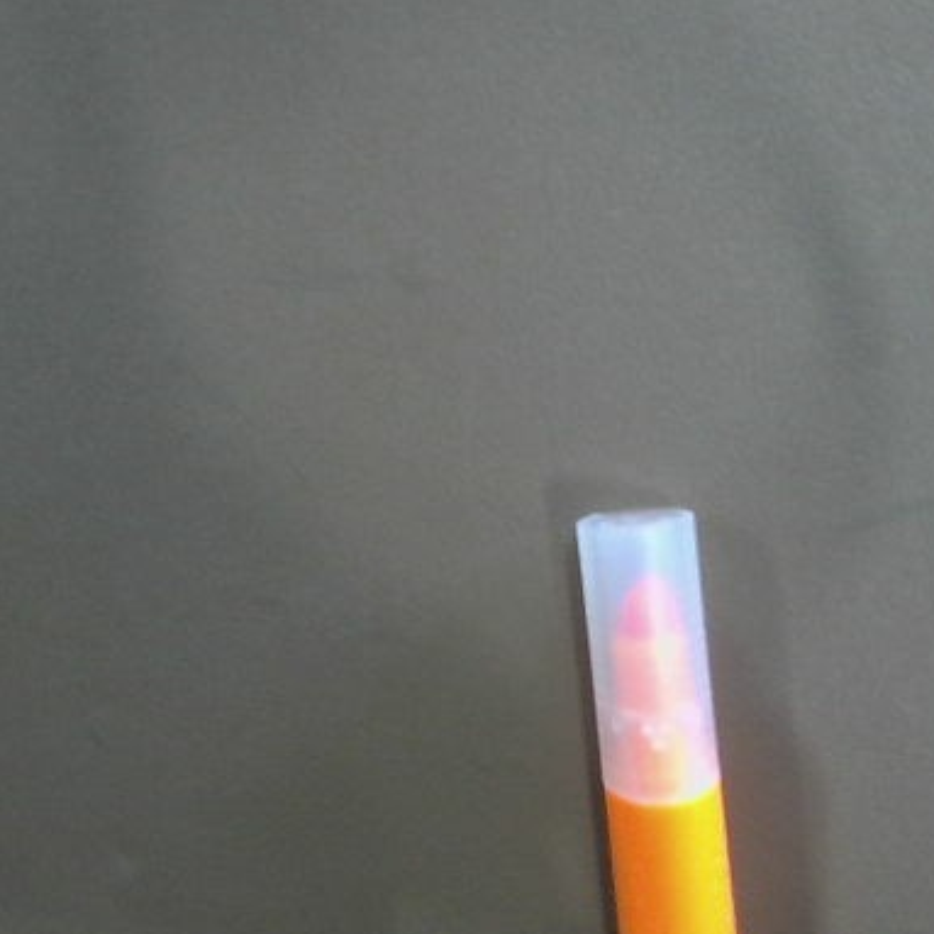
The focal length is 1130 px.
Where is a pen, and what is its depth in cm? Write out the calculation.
Pixel: (640, 554)
Opposite edges: (600, 748), (715, 736)
Size in pixels = sqrt((715 - 600)^2 + (748 - 736)^2) = 116 px
Physical size ≈ 1.5 cm
Depth = focal length * physical size / size in pixels = 1130 * 1.5 / 116 = 14.6 cm
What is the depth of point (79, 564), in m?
0.163
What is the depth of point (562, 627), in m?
0.158
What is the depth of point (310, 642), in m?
0.161
